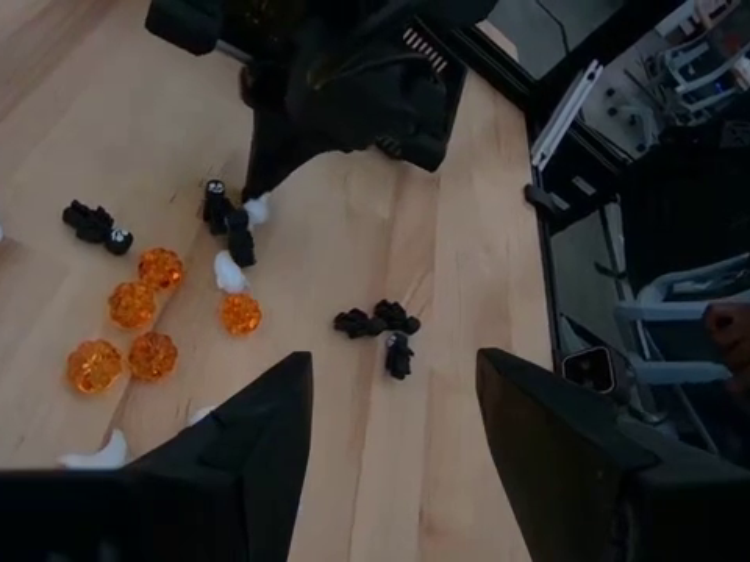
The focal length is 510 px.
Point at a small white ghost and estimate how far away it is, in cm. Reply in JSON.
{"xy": [230, 278], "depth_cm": 28.9}
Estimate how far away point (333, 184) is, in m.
0.40
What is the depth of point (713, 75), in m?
3.25
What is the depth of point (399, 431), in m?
0.33
